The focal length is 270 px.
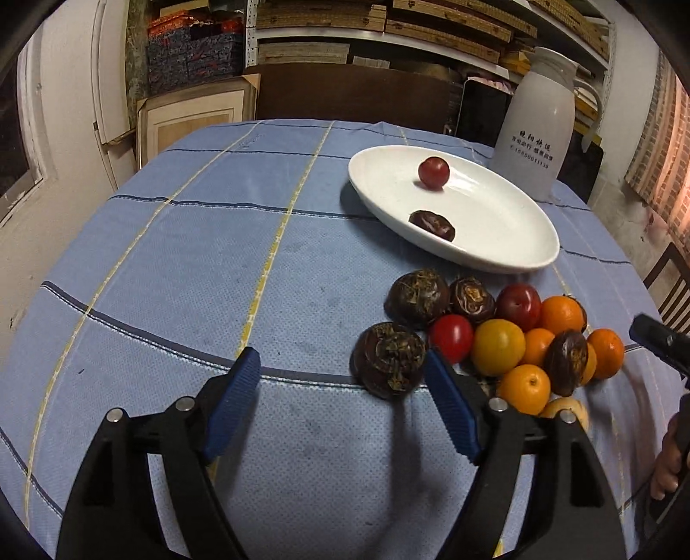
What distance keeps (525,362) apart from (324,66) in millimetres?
1183

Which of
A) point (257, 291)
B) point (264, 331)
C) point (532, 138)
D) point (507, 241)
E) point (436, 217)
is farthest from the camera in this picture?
point (532, 138)

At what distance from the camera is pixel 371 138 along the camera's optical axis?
0.450 metres

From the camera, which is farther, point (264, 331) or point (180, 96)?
point (180, 96)

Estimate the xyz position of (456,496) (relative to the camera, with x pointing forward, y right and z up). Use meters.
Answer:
(0.099, 0.063, -0.116)

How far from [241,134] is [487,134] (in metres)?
1.078

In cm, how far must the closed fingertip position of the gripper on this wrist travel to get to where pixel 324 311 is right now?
5.2

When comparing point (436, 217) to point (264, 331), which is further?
point (436, 217)

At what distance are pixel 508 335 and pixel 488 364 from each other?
0.021m

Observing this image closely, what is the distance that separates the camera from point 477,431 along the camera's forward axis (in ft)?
0.207

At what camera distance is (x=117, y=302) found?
16.1cm

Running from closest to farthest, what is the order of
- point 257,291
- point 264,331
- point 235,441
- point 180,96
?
1. point 235,441
2. point 264,331
3. point 257,291
4. point 180,96

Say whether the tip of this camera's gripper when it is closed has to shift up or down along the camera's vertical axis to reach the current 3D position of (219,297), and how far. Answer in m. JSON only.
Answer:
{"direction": "up", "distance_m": 0.025}

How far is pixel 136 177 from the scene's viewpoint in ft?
0.993

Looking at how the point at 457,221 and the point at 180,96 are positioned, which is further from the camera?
the point at 180,96

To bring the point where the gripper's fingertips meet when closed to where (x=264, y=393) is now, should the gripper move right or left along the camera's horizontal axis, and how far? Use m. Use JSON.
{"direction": "left", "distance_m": 0.043}

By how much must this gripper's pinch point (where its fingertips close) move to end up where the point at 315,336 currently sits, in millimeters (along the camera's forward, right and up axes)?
(35, -16, 1)

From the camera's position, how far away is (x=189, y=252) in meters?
0.206

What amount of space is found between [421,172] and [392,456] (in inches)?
12.08

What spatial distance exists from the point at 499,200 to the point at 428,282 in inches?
9.75

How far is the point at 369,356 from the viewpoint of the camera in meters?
0.137

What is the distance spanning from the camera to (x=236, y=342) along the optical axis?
156 millimetres

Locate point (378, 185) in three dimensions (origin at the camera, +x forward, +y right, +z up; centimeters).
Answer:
(28.8, 4.2, 11.2)

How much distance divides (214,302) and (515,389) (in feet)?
0.663

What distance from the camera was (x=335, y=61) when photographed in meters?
0.838

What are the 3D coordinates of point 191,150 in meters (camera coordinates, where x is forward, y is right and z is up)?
(0.371, -0.265, 0.235)

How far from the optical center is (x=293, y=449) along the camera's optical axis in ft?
0.381
